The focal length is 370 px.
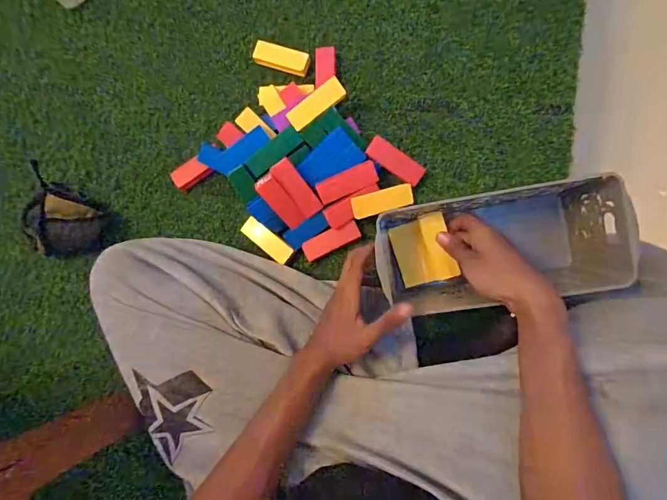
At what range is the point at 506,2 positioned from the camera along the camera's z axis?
0.546m

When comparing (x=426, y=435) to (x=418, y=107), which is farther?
(x=418, y=107)

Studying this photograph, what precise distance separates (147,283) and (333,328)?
0.227m

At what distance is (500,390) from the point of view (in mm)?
398

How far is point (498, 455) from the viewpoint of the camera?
385mm

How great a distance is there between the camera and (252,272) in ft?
1.688

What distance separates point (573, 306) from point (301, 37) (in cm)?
55.8

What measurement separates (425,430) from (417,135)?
0.399 metres

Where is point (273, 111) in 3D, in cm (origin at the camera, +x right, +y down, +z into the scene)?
(-8.8, -20.5, 55.2)

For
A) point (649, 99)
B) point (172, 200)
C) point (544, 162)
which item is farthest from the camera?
point (649, 99)

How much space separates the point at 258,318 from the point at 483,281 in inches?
10.75

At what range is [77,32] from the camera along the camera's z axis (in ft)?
2.164

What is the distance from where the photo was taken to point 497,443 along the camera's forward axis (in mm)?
388

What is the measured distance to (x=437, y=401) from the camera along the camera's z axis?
422 millimetres

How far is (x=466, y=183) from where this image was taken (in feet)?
1.782

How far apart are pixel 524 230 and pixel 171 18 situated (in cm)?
69.1

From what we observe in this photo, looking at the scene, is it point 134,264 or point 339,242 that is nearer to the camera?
point 134,264

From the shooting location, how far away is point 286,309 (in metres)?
0.497

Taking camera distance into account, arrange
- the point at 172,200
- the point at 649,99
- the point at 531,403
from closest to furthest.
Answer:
the point at 531,403
the point at 172,200
the point at 649,99

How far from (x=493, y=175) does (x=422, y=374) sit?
0.978 feet

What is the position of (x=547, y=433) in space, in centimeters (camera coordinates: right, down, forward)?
(19.7, 16.9, 34.4)

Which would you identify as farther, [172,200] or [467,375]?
[172,200]

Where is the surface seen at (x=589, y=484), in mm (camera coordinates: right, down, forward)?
(214, 197, 313)
